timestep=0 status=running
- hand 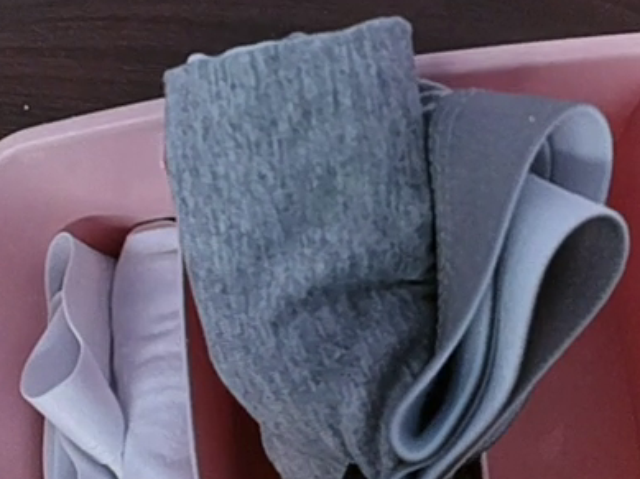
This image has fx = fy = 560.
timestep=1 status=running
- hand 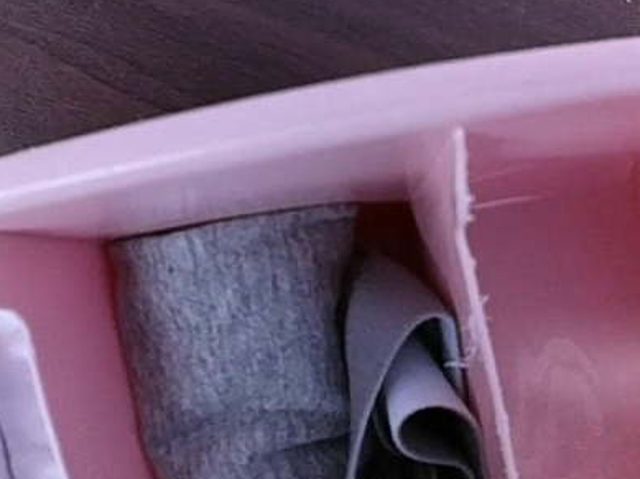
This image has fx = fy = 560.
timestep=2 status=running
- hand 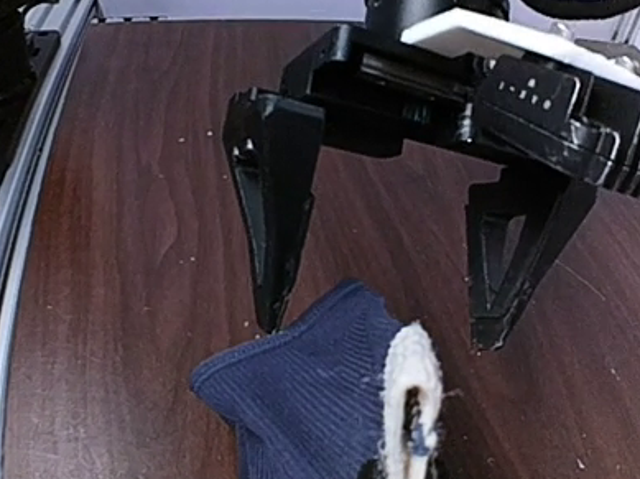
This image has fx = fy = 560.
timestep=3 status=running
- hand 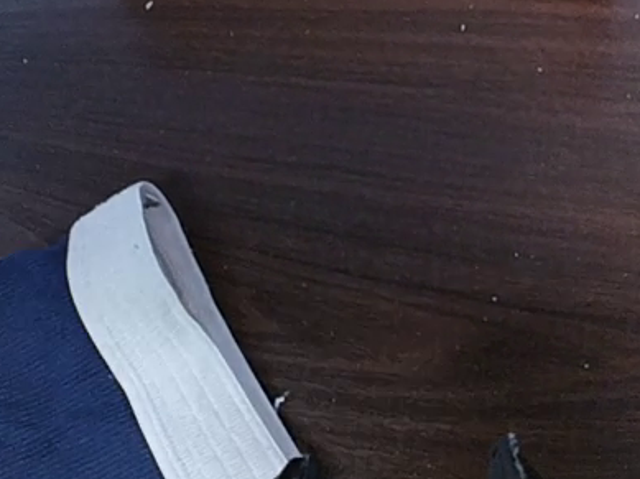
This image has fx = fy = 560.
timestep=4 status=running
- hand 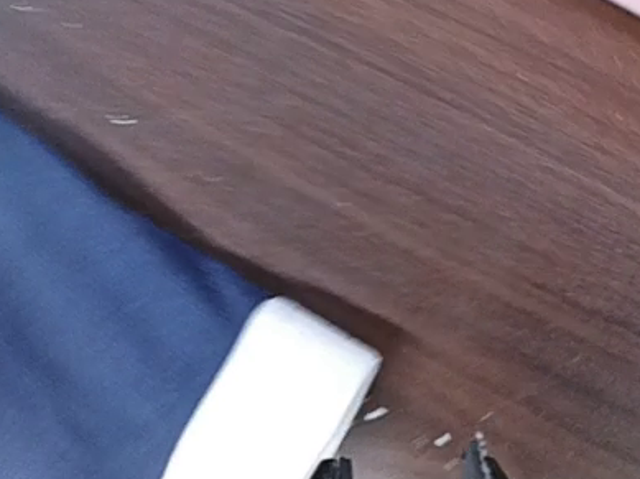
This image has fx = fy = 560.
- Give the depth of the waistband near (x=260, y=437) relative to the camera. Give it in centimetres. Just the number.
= 15.0
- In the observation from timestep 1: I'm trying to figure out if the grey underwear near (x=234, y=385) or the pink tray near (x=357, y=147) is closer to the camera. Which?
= pink tray
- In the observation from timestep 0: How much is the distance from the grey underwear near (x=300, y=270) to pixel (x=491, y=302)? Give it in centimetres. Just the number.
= 3.1
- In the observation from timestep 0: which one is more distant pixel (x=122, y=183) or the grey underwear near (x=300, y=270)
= pixel (x=122, y=183)
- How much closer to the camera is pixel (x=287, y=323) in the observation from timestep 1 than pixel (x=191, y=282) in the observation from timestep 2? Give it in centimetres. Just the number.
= 22.6
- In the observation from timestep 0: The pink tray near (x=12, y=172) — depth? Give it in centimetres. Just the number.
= 12.8
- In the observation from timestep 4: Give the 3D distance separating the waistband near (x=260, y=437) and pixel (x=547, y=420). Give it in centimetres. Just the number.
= 8.5
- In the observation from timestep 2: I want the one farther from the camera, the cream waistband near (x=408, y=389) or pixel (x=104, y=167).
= pixel (x=104, y=167)
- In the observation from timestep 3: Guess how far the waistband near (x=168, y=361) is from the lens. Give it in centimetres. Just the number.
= 17.1
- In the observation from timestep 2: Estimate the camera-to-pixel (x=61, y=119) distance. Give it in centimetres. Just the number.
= 40.5
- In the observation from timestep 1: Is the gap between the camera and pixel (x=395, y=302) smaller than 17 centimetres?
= Yes
